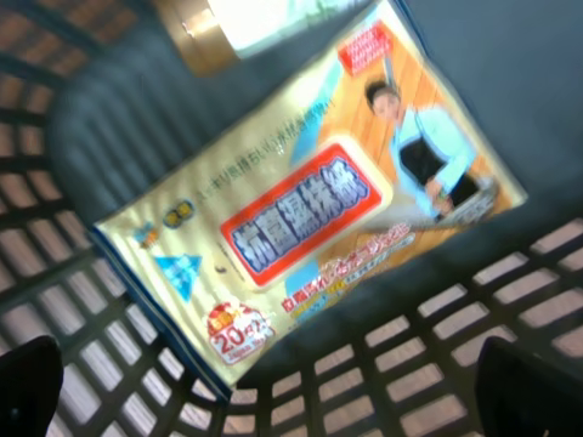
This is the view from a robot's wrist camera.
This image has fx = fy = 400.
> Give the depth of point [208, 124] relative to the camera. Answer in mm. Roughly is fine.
About 243mm.
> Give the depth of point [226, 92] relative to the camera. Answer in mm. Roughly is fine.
About 240mm.
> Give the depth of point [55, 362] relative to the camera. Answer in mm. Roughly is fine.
About 83mm.
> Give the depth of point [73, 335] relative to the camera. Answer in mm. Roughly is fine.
About 194mm.
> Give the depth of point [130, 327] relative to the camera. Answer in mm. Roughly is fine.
About 232mm.
